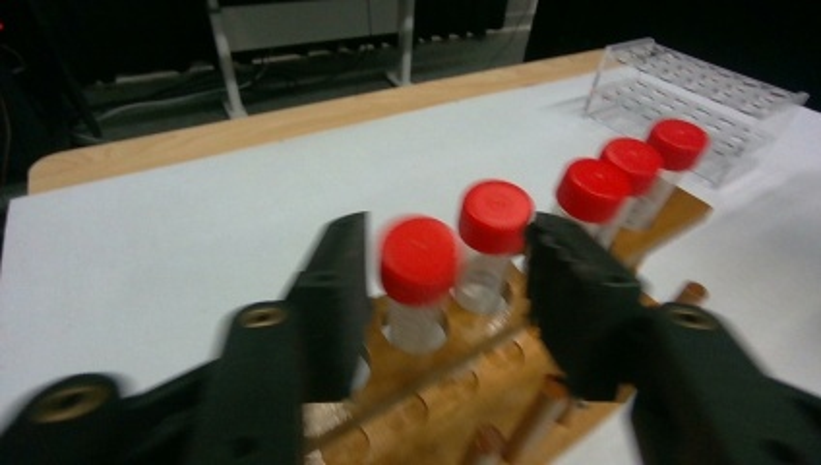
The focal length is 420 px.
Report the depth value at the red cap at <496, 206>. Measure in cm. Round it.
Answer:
12 centimeters.
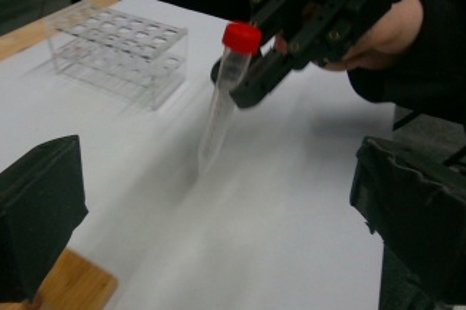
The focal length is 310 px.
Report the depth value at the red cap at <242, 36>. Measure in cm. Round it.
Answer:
17 centimeters.
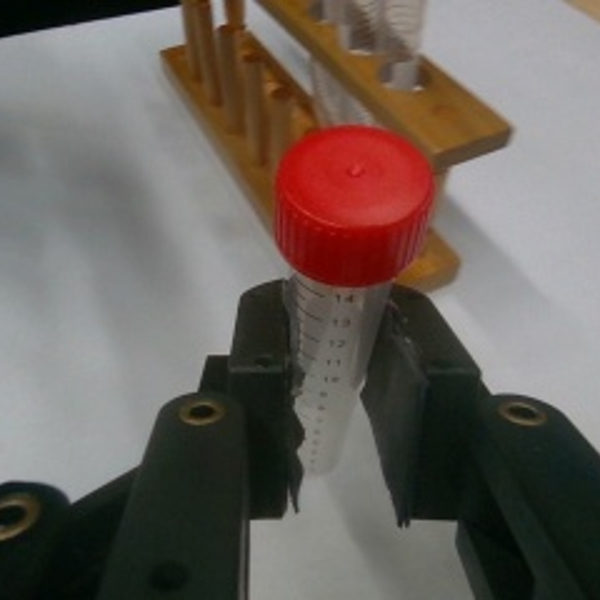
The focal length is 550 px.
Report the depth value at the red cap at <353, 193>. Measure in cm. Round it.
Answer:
6 centimeters.
